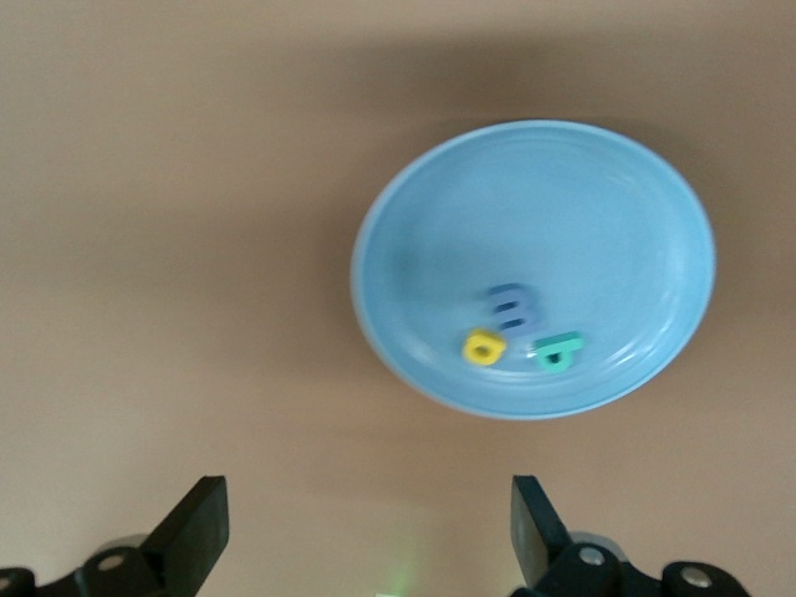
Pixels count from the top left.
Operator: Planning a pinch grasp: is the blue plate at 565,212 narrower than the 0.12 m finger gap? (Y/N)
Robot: N
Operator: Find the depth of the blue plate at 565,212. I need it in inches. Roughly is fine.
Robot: 10 in.
